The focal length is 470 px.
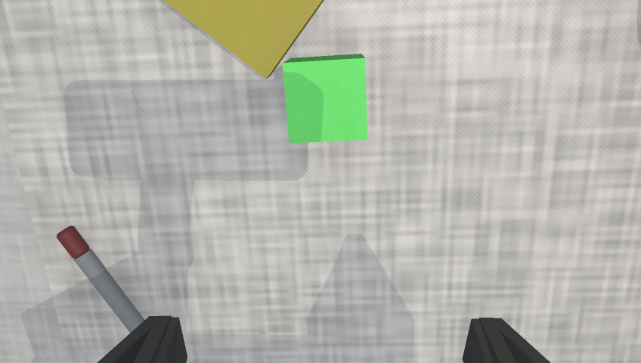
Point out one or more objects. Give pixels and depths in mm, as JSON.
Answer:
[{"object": "pen", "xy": [100, 277], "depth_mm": 215}, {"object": "block", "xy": [326, 98], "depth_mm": 164}]

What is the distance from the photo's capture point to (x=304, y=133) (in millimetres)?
168

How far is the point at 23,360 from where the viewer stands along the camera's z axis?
0.797ft

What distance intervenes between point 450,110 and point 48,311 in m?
0.216

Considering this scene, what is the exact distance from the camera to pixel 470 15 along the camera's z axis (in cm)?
18.0

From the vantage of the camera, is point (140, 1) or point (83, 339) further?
point (83, 339)

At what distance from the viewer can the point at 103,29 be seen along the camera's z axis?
0.188m

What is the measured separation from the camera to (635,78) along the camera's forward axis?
185 millimetres

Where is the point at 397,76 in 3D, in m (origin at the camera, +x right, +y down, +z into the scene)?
(0.031, -0.043, 0.189)

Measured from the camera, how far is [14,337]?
9.39 inches

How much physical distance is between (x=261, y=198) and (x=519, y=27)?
0.416ft

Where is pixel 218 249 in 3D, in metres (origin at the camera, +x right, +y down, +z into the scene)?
(-0.047, 0.031, 0.217)

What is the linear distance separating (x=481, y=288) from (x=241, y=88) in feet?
0.465

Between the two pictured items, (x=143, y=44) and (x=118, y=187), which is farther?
(x=118, y=187)

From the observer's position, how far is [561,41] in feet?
0.597

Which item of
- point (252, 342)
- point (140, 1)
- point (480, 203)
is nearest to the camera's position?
point (140, 1)

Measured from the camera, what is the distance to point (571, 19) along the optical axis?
0.588 ft
